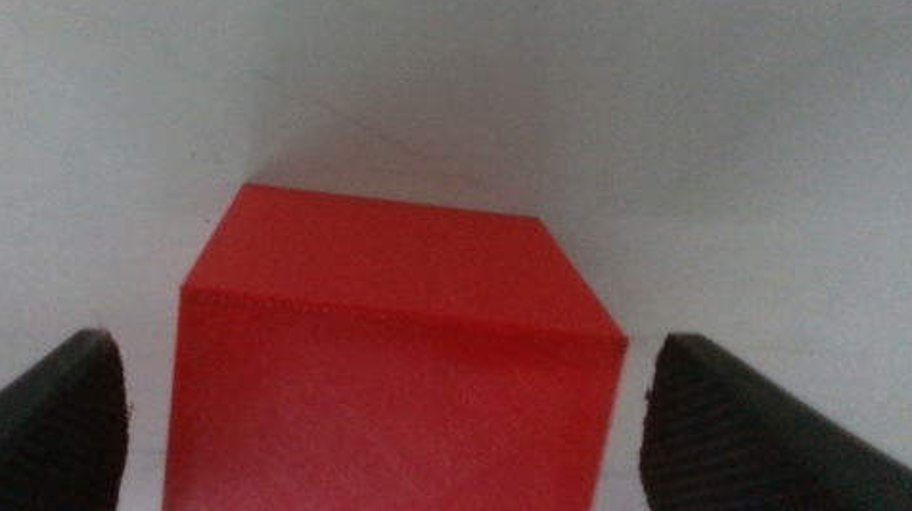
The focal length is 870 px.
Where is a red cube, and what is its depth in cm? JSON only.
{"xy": [401, 339], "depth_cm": 10.3}
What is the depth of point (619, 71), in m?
0.146
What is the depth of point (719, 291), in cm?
15.4
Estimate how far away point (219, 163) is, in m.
0.151
